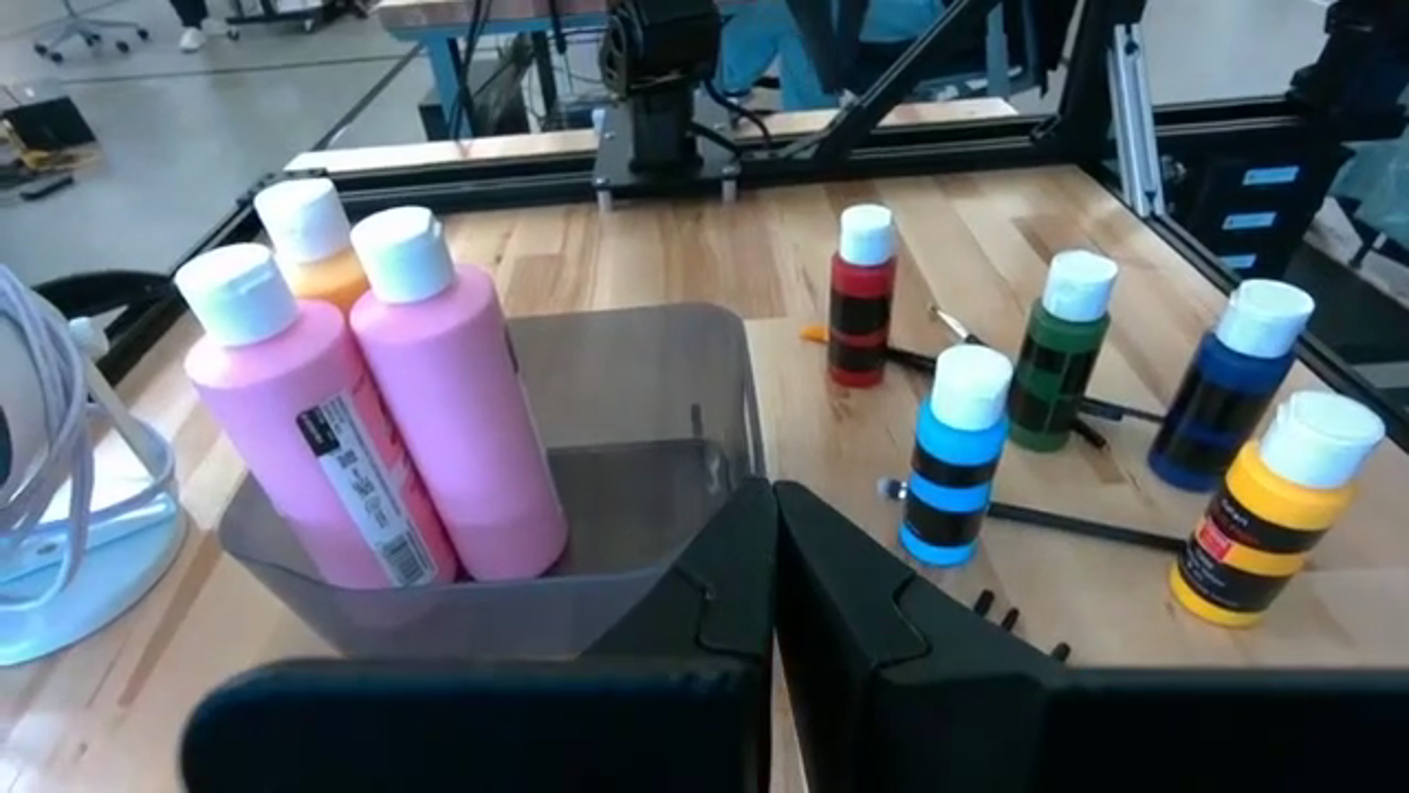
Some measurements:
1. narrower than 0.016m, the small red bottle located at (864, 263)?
No.
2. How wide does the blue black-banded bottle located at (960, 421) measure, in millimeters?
32mm.
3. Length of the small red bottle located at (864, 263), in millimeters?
101mm.
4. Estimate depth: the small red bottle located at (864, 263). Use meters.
0.360m.
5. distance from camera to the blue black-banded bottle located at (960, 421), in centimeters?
26.3cm.
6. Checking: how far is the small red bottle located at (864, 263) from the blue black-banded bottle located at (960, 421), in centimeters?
12.5cm.
